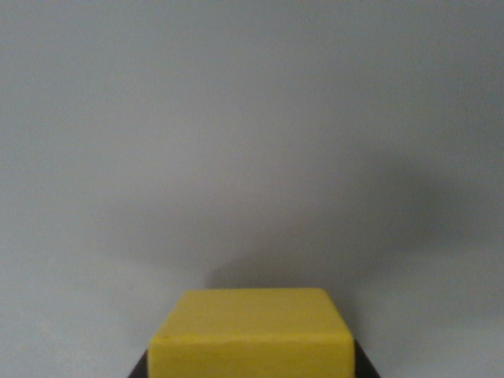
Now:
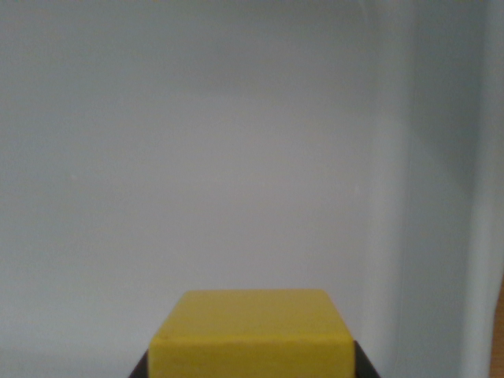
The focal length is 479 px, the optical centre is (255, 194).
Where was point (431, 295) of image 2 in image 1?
out of view
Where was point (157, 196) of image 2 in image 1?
[9, 175]
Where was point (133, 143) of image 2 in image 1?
out of view
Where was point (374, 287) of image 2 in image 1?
out of view
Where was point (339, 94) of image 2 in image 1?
out of view
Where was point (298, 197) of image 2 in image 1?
[371, 176]
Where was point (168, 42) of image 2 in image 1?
out of view
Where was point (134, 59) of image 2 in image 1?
out of view
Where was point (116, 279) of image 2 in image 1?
out of view
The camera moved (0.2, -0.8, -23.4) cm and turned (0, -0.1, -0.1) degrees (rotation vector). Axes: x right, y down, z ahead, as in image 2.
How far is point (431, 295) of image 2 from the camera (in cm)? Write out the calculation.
In image 1: out of view, so can't triangulate
Depth ~ 38.7 cm
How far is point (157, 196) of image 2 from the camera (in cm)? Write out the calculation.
In image 1: (9, 175)
Lens distortion: small
Corrected for the turn = (9, 175) rotated by (0, 0.1, 0.1) degrees = (10, 175)
Parallax in x = 10 - 157 = -147 px
Pixels from centre = 10 - 255 = -245 px
Depth = (focal length * move right - pixels from centre * move ahead) / parallax = (479 * 0.2 - (-245) * (-23.4)) / (-147) = (95.8 - 5733) / (-147) = -5637.2 / (-147) = 38.3 cm
